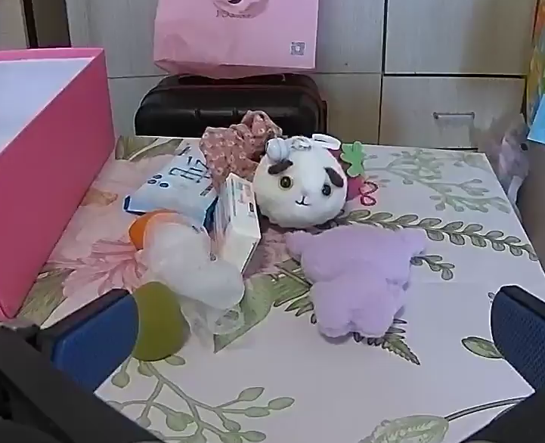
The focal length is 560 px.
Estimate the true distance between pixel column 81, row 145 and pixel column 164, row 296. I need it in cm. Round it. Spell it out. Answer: Twenty-two centimetres.
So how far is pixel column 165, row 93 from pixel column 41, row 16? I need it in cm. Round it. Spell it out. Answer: Fifty-three centimetres.
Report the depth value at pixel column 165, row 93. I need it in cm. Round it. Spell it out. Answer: One hundred eight centimetres.
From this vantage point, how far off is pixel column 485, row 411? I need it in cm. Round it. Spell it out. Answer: Thirty-one centimetres.
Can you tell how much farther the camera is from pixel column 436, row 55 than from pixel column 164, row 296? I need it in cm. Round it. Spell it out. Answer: Eighty-three centimetres.
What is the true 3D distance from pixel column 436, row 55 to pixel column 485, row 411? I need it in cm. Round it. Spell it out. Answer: One hundred two centimetres.
